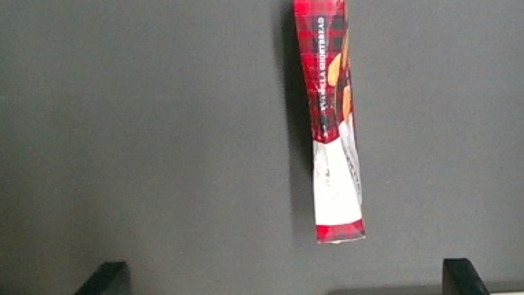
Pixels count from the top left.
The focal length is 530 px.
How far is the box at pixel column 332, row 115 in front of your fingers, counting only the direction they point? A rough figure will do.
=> 26 cm
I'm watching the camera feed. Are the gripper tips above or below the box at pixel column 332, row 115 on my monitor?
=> Below
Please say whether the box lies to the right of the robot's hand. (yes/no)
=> Yes
